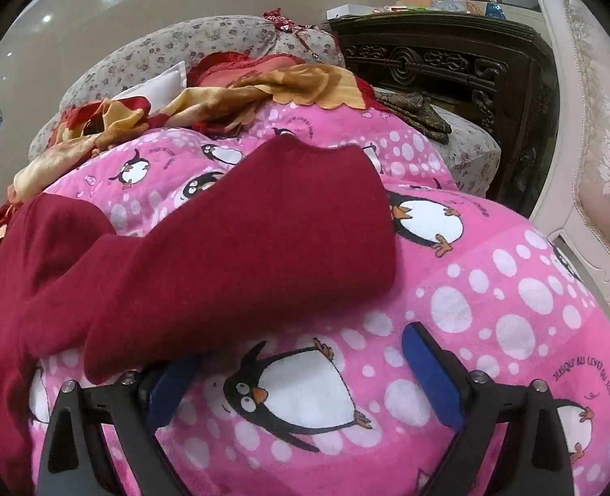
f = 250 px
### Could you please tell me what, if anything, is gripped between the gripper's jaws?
Nothing; the jaws are open

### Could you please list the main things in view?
Dark red cloth, pink penguin-print fabric, red-and-gold cloth, white pillow, floral upholstery, dark carved furniture

### Identify the one closer to the camera: pixel (299, 439) or the dark carved wooden cabinet at (447, 64).
Pixel (299, 439).

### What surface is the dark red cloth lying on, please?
Pink fabric with penguins and white dots

### Which of pixel (114, 314) and pixel (395, 167) is at the front, depth-wise?
Pixel (114, 314).

### Measure how far pixel (444, 74) and pixel (114, 314) are from each other.
898mm.

### Distance, the dark carved wooden cabinet at (447, 64) to the blanket at (488, 308)?
813mm.

